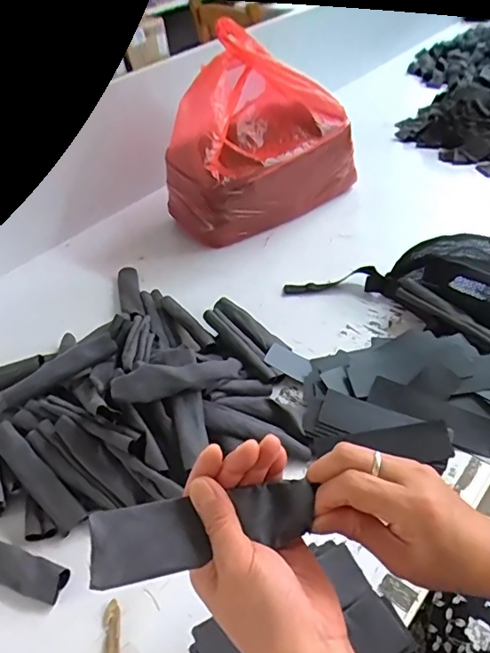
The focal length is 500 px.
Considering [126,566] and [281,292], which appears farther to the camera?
[281,292]

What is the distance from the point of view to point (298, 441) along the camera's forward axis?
596 millimetres

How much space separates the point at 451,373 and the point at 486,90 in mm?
760

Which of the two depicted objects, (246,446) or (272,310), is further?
(272,310)

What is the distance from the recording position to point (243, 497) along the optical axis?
327 mm

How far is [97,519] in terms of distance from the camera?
0.31 metres

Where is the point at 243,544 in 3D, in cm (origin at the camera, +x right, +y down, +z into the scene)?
(-0.1, 13.1, 29.8)

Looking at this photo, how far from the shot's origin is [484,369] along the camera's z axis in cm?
62.3

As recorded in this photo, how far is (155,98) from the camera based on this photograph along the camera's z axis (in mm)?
1146

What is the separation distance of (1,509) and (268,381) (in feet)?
1.14

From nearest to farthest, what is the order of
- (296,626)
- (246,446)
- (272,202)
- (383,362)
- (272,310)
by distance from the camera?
(296,626) < (246,446) < (383,362) < (272,310) < (272,202)

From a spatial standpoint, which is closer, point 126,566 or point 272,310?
point 126,566

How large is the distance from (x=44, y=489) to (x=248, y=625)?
362 mm

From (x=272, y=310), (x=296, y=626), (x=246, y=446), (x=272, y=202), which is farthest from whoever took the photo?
(x=272, y=202)

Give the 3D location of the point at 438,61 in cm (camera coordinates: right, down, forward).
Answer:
(55.4, -75.7, 142.2)

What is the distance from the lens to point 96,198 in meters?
1.00

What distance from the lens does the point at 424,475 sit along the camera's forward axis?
302 millimetres

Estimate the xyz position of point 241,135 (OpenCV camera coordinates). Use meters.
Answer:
(-0.007, -0.343, 0.893)

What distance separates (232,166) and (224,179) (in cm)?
3.3

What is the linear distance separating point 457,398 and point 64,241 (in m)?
0.76

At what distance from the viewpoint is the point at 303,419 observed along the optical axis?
1.968 ft

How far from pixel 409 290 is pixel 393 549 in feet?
1.59

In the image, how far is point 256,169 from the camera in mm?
839
